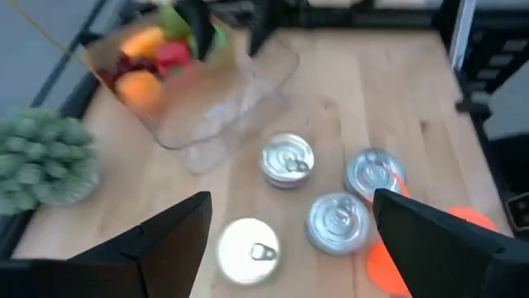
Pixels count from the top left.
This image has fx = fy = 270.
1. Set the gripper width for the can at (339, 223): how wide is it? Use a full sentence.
Side to side, the width of the can at (339, 223) is about 3.3 inches.
